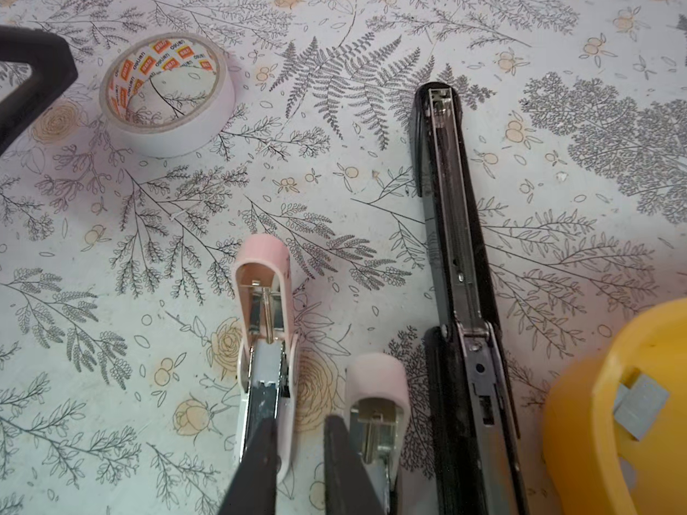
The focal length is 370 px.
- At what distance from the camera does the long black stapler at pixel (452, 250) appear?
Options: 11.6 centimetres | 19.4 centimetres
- 19.4 centimetres
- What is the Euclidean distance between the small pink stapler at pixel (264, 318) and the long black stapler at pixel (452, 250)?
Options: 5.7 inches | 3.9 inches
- 3.9 inches
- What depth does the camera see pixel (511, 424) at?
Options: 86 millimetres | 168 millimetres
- 168 millimetres
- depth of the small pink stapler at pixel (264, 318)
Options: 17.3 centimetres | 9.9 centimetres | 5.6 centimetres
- 17.3 centimetres
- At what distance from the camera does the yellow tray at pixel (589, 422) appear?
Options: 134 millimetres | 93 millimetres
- 134 millimetres
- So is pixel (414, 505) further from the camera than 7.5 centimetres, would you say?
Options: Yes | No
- Yes
